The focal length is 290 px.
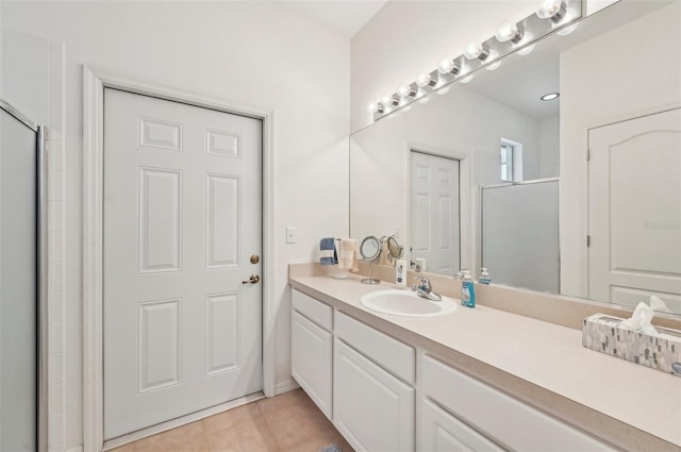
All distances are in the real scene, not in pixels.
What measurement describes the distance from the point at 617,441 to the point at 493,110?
133cm

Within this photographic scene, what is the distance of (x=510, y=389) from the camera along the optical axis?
760 millimetres

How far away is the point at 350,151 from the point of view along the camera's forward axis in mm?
2318

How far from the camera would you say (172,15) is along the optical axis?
1.66 metres

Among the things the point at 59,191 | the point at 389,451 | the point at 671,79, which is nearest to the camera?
the point at 671,79

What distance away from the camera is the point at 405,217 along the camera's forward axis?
1.89 meters

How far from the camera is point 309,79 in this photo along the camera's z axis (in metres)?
2.14

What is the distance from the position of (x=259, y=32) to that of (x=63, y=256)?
1730mm

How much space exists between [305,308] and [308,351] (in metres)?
0.25

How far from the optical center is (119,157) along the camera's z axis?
1568 millimetres

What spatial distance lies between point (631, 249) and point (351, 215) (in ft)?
5.26

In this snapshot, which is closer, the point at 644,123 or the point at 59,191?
the point at 644,123

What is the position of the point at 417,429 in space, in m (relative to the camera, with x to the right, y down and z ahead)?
(0.28, 0.73, 1.04)

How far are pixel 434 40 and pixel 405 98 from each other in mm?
334

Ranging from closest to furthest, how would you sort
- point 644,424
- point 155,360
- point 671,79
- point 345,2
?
point 644,424
point 671,79
point 155,360
point 345,2

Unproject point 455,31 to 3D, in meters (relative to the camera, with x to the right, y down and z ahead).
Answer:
(0.62, -1.04, 1.55)

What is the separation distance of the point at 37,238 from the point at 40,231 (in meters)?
0.04

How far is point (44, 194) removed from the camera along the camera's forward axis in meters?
1.34

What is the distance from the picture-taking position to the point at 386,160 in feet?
6.64

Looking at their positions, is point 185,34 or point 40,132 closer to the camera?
point 40,132

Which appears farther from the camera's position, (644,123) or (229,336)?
(229,336)

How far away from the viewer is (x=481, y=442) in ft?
2.71

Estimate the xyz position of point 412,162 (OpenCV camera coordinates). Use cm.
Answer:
(46, -41, 184)
